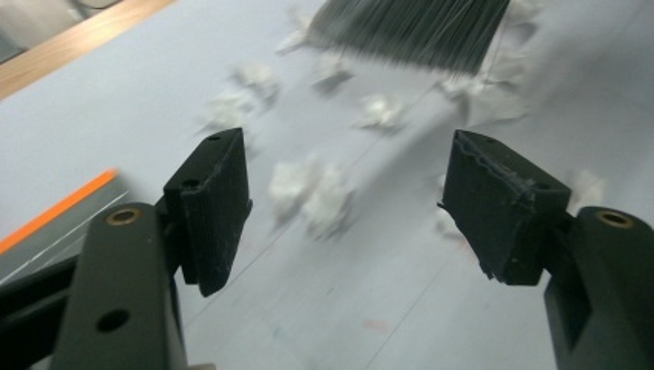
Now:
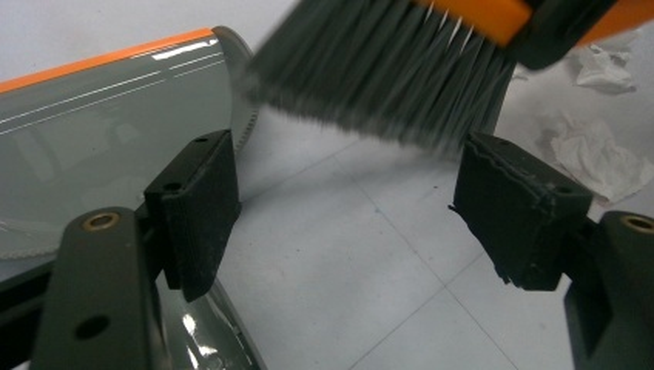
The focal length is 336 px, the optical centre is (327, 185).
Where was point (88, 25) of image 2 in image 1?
[3, 197]
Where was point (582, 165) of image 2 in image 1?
hidden
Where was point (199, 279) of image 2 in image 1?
on the gripper
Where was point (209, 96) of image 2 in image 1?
hidden
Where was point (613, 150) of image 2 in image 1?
hidden
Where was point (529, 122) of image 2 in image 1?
[422, 187]
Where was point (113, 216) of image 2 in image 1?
on the gripper
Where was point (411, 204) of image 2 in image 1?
[308, 316]
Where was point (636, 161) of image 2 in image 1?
hidden
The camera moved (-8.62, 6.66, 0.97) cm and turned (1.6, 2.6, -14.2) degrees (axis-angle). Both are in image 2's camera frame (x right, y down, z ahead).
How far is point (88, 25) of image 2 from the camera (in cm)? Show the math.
Match in image 1: (3, 197)
Lens distortion: small
Corrected for the turn = (3, 197) rotated by (-1.6, -2.6, 14.2) degrees = (-21, 122)
Disparity in x = -21 − 88 = -109 px
Pixels from centre = -21 − 327 = -348 px
Depth = (focal length × move right − pixels from centre × move ahead) / disparity = (336 × (-8.62) − (-348) × 0.97) / (-109) = (-2896.32 − (-337.56)) / (-109) = -2558.76 / (-109) = 23.5 cm
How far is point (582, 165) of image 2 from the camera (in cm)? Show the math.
Match in image 1: hidden, so can't triangulate
Depth ≈ 20.5 cm
